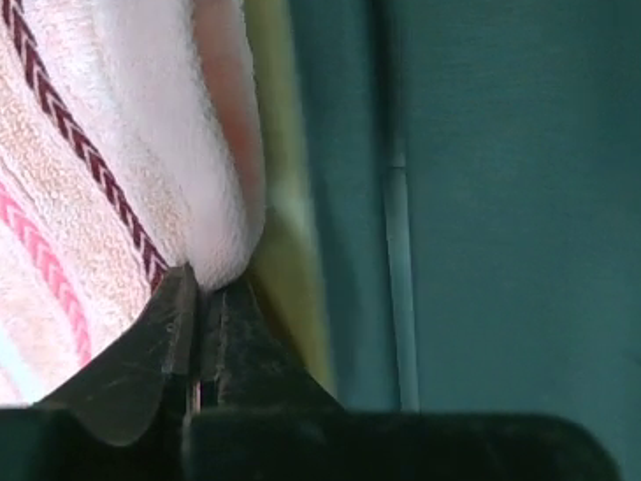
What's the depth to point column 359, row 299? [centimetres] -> ~18.7 cm
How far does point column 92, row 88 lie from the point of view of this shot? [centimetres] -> ~13.0 cm
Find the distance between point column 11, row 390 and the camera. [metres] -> ~0.177 m
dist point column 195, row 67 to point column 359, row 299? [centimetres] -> ~8.3 cm
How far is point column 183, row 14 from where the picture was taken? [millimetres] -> ~125 mm
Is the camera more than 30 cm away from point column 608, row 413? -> no
